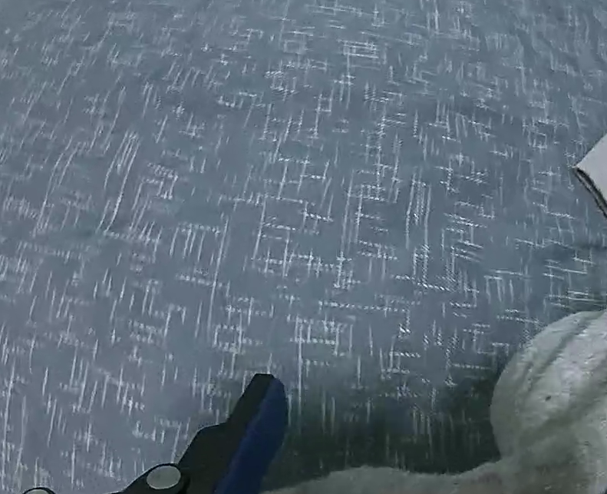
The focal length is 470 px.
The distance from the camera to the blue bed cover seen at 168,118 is 8.5 inches.
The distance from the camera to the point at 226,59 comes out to 9.1 inches.
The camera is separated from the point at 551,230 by 8.3 inches.
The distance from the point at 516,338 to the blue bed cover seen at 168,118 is 7.4 inches.
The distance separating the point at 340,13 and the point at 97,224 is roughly 6.7 inches.
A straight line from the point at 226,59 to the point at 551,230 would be 7.3 inches long.
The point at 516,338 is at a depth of 7.4 inches.
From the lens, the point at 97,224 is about 7.8 inches away.
